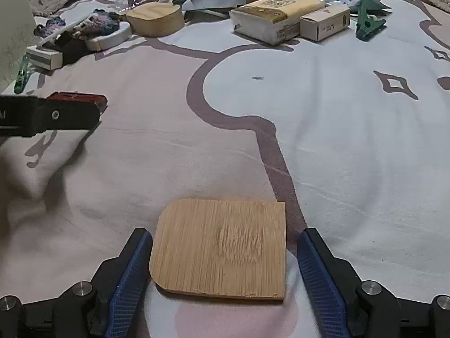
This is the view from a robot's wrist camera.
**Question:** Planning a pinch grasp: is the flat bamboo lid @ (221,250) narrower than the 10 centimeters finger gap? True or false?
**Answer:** true

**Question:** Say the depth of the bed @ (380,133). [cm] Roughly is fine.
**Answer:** 13 centimeters

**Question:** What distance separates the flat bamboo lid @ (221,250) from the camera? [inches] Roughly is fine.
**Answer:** 4 inches

